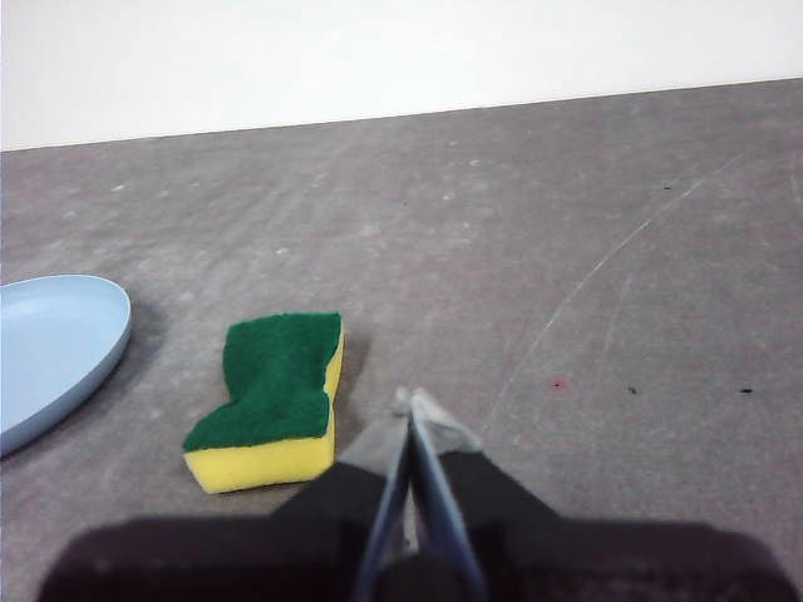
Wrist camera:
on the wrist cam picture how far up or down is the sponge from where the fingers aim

down by 75 mm

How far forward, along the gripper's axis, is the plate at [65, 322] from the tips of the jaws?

268 mm

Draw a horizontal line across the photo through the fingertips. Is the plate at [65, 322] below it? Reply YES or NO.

NO

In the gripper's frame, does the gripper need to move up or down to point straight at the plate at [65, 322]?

down

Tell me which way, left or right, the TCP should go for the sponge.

left

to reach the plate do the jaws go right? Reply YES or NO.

NO

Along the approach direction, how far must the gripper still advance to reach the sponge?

97 mm

